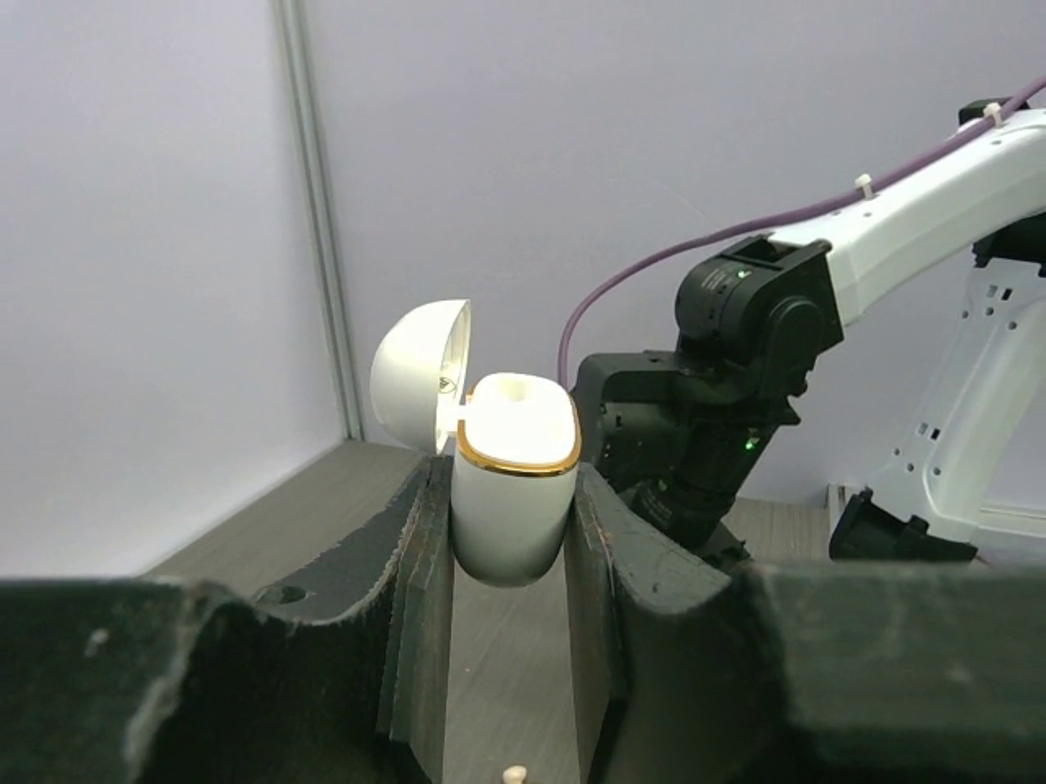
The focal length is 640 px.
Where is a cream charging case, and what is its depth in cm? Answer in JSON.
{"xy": [514, 425], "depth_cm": 11.5}
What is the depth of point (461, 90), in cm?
81.1
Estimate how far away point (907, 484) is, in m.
0.457
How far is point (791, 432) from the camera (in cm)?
80.2
